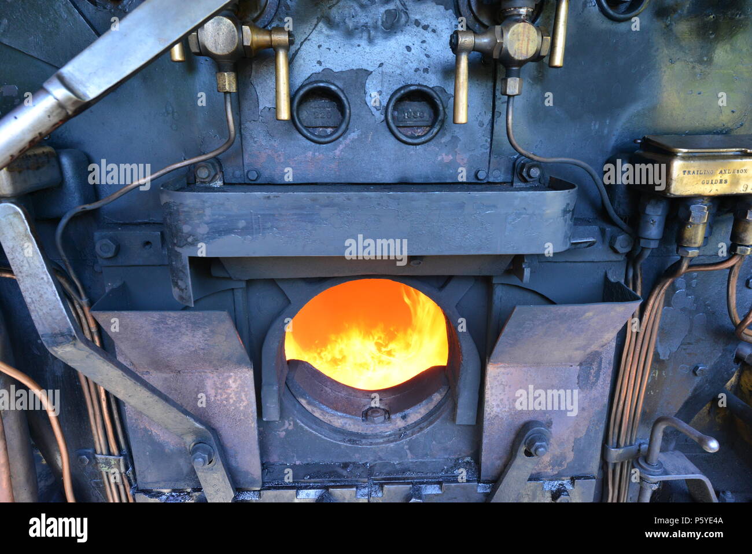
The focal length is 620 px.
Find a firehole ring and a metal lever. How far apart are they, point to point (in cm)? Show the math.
Firehole ring: at (360, 403), depth ≈ 156.7 cm
Metal lever: at (522, 462), depth ≈ 133.7 cm
Offset in the image plane ≈ 36.6 cm
Depth offset = 156.7 − 133.7 = 23.0 cm
Distance = √(offset in the image plane² + depth offset²) = √(36.6² + 23.0²) = 43.2 cm
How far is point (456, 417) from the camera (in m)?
1.387
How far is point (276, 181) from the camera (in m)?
1.204
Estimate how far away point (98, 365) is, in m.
1.073
